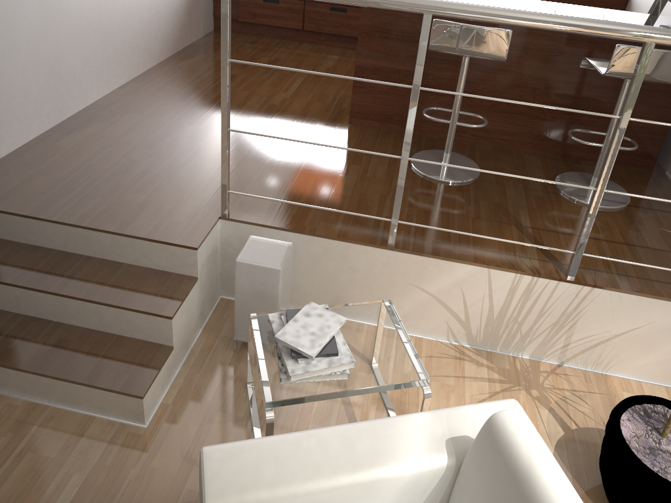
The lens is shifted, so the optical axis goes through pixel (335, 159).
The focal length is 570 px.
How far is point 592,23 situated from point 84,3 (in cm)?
274

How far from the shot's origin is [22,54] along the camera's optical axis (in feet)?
9.47

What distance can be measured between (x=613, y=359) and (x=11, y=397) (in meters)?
2.45

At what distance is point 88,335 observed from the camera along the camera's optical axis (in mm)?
2266

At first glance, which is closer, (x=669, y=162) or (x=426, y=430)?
(x=426, y=430)

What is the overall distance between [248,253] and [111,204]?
736mm

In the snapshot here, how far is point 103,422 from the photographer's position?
6.89 ft

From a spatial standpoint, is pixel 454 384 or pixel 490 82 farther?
pixel 490 82

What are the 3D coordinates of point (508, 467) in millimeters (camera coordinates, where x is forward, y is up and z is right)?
(1300, -699, 393)

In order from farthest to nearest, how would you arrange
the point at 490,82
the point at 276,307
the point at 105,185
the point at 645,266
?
the point at 490,82 > the point at 105,185 > the point at 645,266 > the point at 276,307

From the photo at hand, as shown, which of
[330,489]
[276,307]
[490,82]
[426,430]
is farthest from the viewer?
[490,82]

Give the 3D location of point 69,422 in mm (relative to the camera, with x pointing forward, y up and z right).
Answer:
(2087, -955, -966)

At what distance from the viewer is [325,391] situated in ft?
5.96

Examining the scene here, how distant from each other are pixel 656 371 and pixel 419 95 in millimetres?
1863

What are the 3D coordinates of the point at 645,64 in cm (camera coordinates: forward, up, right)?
(197, 33, 107)

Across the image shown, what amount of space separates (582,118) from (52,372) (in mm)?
2962

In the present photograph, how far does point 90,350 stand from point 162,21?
9.14 ft

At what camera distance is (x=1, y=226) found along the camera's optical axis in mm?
2492

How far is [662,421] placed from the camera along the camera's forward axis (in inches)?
76.1

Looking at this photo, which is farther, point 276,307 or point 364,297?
point 364,297

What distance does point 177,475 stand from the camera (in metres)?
1.94

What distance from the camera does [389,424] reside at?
152 centimetres

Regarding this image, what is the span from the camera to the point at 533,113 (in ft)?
11.2
